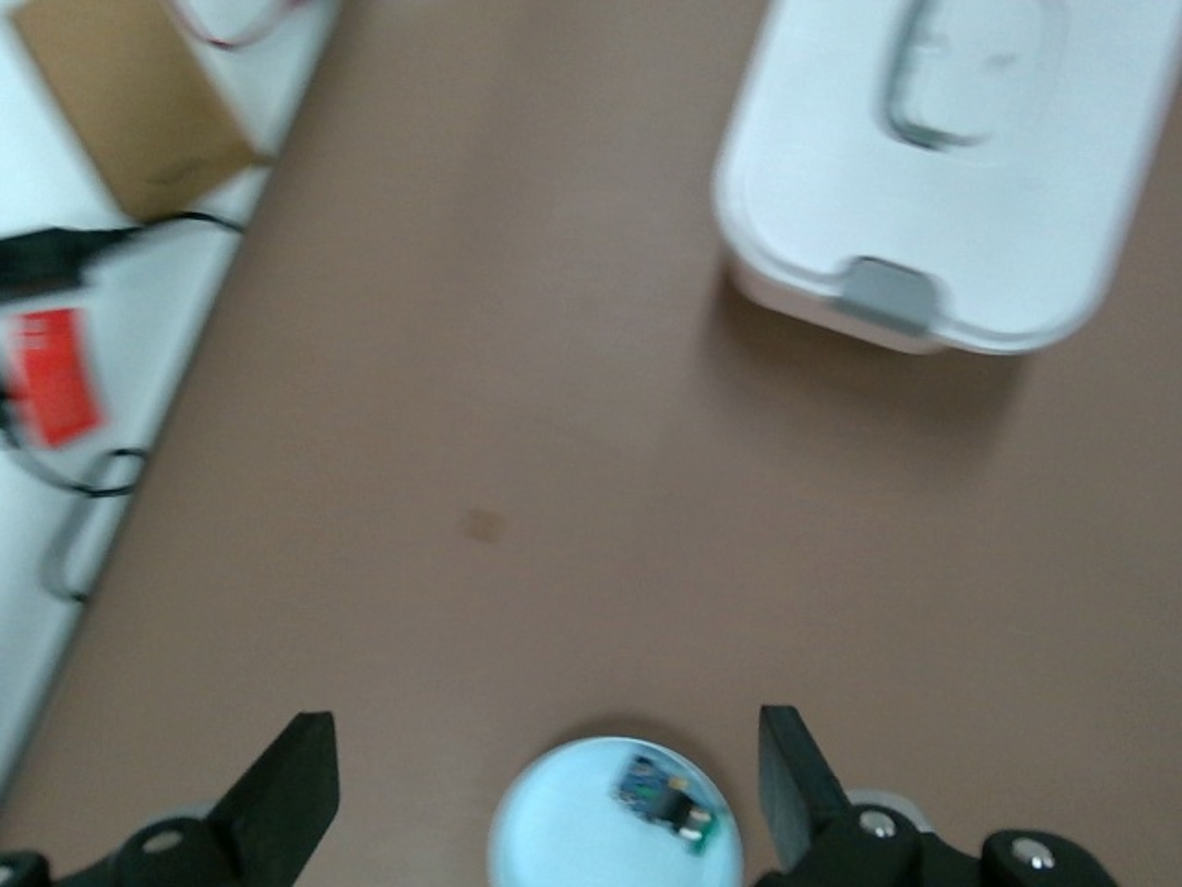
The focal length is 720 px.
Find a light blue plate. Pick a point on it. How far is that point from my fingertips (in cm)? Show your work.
Where the fingertips would meet: pixel (552, 722), depth ≈ 16.4 cm
Light blue plate: pixel (564, 832), depth ≈ 55.8 cm
Forward = object depth − fingertip depth = 55.8 − 16.4 = 39.4 cm
Right of the fingertips ≈ -1.5 cm
Down from the fingertips ≈ 23.6 cm
Total distance = √(forward² + right² + down²) = √(39.4² + (-1.5)² + 23.6²) = 46.0 cm
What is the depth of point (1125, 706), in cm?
54.5
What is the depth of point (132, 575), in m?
0.592
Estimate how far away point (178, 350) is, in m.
0.599
